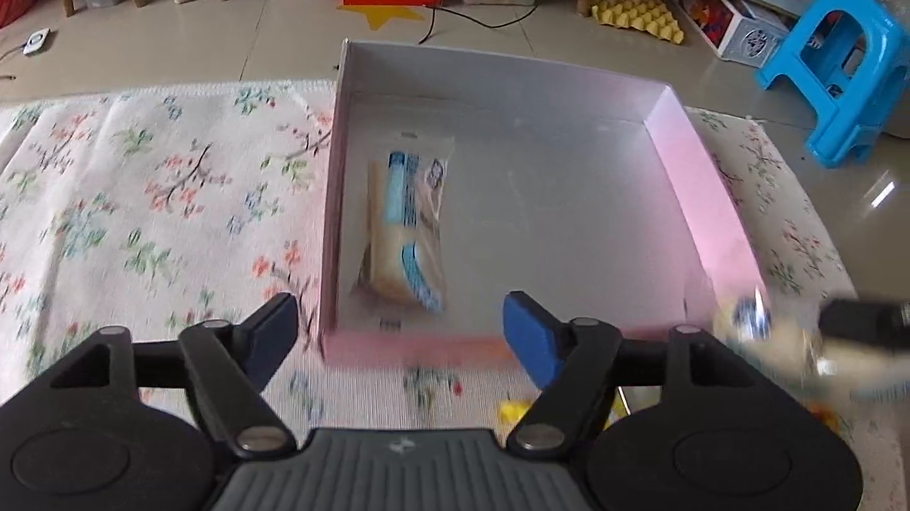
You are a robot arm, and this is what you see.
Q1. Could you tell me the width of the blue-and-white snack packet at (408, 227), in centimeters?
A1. 3.6

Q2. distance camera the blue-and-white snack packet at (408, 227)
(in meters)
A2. 0.229

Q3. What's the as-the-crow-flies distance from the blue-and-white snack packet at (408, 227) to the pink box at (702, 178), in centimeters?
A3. 21.2

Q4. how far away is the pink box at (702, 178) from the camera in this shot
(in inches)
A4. 10.9

